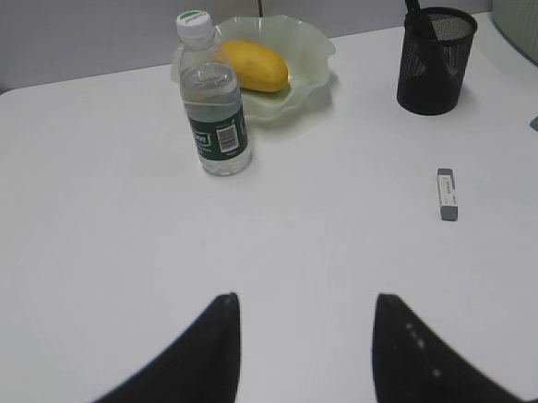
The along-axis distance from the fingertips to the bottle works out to 33.4 centimeters.
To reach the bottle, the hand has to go left.
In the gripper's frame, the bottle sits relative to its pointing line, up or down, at 2.4 centimeters up.
